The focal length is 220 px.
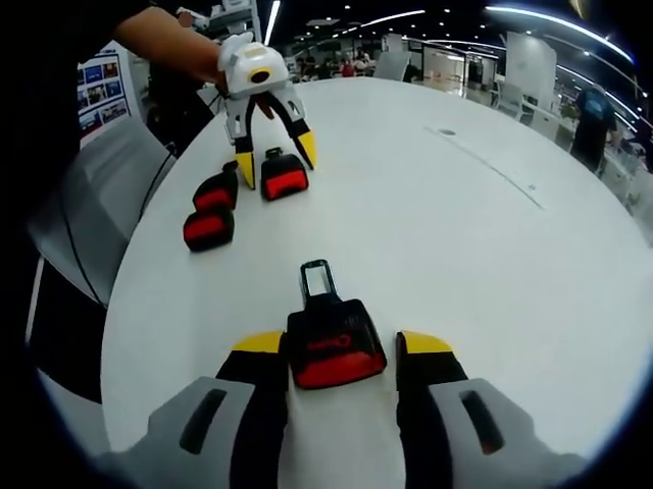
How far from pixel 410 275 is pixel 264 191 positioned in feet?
0.60

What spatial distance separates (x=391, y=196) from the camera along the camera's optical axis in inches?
9.00

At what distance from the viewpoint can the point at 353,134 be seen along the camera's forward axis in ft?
1.22

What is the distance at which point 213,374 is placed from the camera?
0.11 meters

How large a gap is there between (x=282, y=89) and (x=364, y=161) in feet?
0.51

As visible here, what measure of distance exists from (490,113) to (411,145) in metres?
0.66

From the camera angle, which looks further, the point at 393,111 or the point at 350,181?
the point at 393,111

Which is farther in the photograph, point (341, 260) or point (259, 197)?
point (259, 197)

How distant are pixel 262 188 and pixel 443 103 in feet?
2.50

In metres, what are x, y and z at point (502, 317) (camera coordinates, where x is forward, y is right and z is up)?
(0.119, 0.129, -0.060)

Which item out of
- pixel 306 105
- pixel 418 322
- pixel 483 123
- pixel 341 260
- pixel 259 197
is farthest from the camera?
pixel 306 105

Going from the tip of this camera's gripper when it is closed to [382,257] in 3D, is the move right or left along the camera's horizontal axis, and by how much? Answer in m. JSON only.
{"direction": "right", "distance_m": 0.036}

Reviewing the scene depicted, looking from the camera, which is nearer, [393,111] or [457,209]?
[457,209]

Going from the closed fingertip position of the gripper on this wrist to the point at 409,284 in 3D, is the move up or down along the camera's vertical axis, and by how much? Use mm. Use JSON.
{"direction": "up", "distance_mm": 28}

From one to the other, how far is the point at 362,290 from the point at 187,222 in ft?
0.59

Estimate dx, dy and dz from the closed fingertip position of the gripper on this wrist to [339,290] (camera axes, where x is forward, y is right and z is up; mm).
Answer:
(31, 0, 24)

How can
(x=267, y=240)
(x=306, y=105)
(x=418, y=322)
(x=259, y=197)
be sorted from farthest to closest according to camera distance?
1. (x=306, y=105)
2. (x=259, y=197)
3. (x=267, y=240)
4. (x=418, y=322)

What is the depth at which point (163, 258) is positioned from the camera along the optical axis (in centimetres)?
19.9

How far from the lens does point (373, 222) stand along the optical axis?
0.662 ft

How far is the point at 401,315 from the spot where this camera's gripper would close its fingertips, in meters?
0.04

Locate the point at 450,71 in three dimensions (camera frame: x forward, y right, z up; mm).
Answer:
(3696, 3053, 4378)

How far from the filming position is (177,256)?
0.20m

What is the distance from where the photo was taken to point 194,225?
18.1 cm

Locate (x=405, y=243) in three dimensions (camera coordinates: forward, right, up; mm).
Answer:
(180, 63, -4)

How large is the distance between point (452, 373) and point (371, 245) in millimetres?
133

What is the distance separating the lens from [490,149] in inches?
12.65

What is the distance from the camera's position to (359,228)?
0.649 feet
